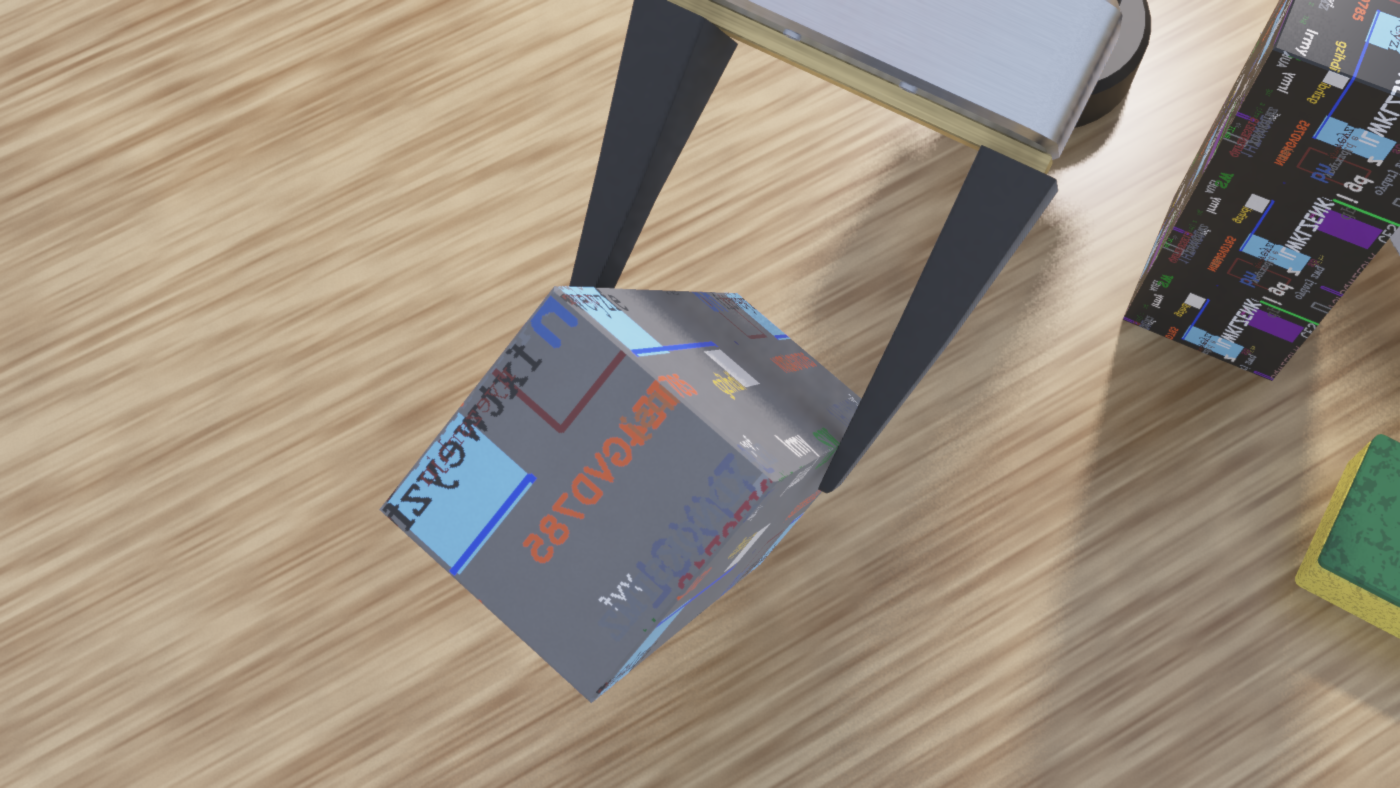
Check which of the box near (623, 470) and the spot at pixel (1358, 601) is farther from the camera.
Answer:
the spot at pixel (1358, 601)
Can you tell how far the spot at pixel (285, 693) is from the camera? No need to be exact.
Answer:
66cm
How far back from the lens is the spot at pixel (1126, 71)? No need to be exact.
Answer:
74cm
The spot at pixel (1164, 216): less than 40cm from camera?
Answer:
no
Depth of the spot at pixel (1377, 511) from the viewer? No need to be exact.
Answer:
65cm
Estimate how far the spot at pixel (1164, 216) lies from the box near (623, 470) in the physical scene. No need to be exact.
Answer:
46cm
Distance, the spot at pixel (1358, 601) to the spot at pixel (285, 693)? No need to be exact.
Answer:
44cm
